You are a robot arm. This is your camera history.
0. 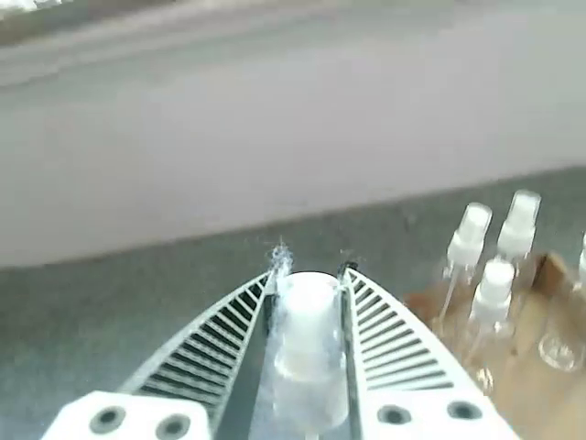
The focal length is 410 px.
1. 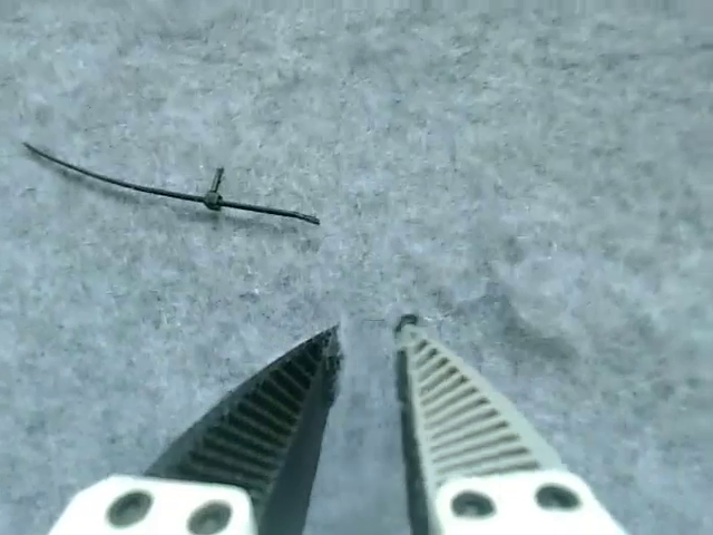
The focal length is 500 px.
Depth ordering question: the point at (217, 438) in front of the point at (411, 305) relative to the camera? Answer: Yep
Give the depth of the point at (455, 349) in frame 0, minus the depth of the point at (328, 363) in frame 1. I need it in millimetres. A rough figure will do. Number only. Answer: 261
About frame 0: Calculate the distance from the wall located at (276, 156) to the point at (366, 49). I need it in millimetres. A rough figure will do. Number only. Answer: 155
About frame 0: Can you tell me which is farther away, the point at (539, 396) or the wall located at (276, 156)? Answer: wall located at (276, 156)
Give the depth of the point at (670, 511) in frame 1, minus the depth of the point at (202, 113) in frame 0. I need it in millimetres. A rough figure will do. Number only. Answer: -333
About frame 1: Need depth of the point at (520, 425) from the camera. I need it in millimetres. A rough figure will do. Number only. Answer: 94
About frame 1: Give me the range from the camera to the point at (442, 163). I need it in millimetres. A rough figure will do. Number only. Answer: 151
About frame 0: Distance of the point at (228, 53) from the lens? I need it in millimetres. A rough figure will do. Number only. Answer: 412
